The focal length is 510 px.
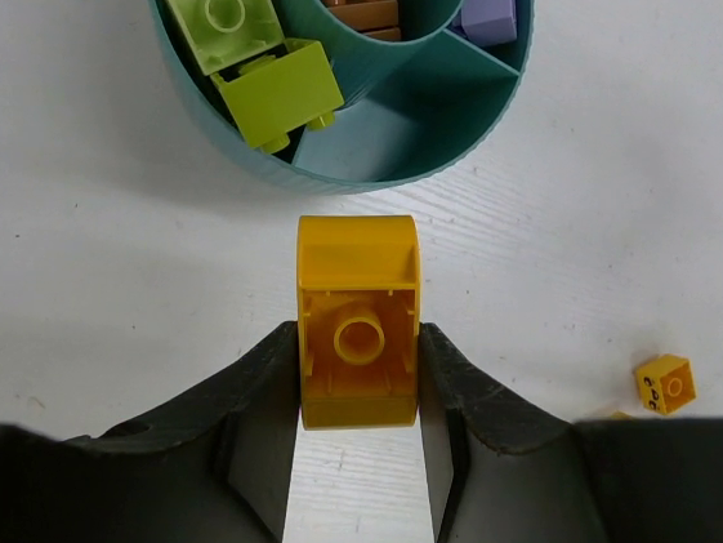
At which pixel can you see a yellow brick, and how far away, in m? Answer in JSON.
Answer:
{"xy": [357, 299], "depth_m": 0.138}

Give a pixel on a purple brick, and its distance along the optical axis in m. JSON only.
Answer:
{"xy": [490, 5], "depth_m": 0.187}

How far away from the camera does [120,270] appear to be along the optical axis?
0.252m

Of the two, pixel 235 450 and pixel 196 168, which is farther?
pixel 196 168

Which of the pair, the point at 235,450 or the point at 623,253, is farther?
the point at 623,253

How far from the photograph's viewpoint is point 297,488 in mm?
288

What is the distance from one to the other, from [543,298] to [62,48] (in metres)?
0.302

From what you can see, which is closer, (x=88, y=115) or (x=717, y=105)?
(x=88, y=115)

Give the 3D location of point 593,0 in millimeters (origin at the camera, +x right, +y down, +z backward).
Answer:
(154, -179, -328)

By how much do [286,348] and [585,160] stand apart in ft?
0.947

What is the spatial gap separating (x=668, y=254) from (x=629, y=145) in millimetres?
88

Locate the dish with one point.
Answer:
[348, 178]

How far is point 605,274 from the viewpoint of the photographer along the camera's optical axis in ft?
1.139

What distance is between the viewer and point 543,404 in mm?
338

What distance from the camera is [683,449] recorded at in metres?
0.032

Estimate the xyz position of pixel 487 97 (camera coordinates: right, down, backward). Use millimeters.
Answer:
(55, -76, -219)

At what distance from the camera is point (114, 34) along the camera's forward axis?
0.799ft

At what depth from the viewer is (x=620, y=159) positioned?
345 mm

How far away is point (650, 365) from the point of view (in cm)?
35.7
